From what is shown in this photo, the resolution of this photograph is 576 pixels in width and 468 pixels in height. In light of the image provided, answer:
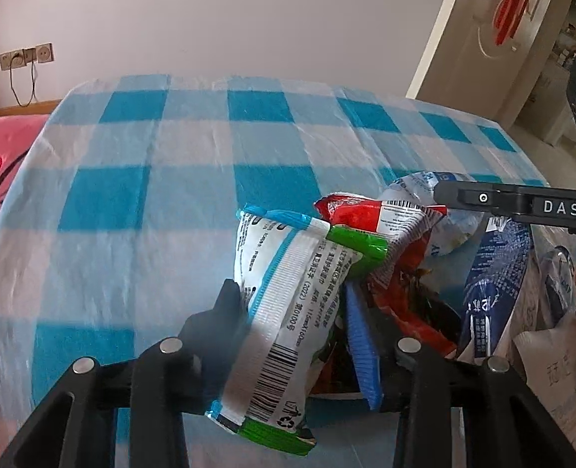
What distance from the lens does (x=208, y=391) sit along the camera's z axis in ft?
0.23

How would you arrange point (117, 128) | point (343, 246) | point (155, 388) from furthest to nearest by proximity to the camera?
point (117, 128) → point (343, 246) → point (155, 388)

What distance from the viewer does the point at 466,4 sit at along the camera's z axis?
0.67 m

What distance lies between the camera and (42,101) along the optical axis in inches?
41.10

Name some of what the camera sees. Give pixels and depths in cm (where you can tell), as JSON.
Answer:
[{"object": "blue checked sheet", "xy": [196, 185], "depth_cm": 18.8}, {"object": "white-and-green snack wrapper", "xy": [276, 334], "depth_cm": 9.6}, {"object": "red wrapper", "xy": [375, 225], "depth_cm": 14.5}, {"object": "blue-and-white packet", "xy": [498, 284]}]

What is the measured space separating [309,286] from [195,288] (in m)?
0.07

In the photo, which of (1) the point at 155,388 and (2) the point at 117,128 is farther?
(2) the point at 117,128

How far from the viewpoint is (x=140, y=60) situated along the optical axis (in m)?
1.05

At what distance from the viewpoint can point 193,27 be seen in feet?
3.26

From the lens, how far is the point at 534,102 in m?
2.44

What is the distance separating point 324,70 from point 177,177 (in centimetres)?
130.5

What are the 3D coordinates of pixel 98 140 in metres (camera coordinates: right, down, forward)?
(-0.146, -0.069, 0.195)

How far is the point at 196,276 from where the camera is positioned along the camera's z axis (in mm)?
151

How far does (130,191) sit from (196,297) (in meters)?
0.09

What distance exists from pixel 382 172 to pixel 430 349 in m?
0.18

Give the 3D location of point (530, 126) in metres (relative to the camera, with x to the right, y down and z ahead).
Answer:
(2.851, -1.193, 2.572)

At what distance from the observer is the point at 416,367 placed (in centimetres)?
6.9

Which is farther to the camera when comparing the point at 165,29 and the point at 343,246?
the point at 165,29
